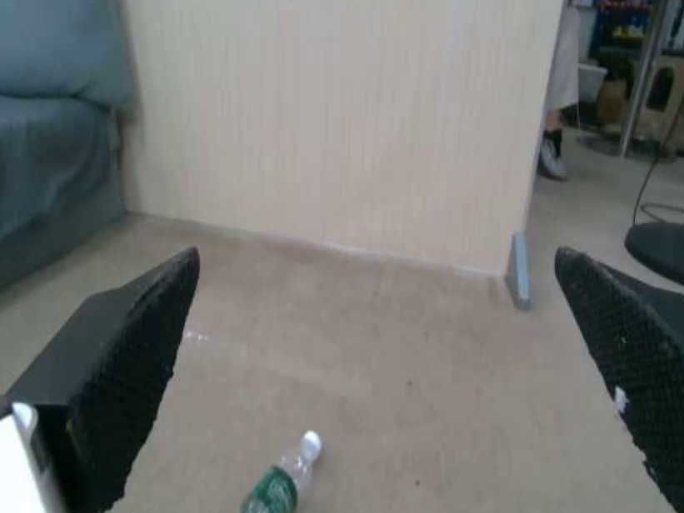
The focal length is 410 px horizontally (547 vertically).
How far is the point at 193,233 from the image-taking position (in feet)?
4.144

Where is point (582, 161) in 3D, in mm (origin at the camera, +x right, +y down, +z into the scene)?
(1434, -427, 2399)

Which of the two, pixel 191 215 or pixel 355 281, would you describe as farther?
pixel 191 215

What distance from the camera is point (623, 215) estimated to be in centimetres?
169.8

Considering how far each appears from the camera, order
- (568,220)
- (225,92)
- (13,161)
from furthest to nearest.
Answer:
(568,220) > (225,92) > (13,161)

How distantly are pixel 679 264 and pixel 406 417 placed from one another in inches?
41.63

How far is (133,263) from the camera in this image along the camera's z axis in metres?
1.113

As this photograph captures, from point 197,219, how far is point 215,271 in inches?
11.69

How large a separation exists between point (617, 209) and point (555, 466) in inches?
56.46

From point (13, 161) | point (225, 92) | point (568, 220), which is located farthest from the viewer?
point (568, 220)

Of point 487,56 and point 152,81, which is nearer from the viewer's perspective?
point 487,56

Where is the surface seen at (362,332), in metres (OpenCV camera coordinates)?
(0.047, 0.131, 0.931)

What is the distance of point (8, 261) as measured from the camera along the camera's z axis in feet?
3.126

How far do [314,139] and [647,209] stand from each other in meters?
1.596

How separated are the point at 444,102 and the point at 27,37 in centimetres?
109.0

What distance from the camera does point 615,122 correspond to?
11.342 ft

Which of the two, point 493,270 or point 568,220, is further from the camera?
point 568,220

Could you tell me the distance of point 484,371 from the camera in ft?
2.802

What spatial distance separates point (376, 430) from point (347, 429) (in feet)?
0.164

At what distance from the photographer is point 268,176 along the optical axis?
1.224 metres

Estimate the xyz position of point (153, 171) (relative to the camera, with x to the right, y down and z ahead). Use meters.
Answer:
(-0.612, -0.206, 1.306)

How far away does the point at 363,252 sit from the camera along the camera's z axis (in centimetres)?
123.9

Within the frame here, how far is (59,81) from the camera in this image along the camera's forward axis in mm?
1079
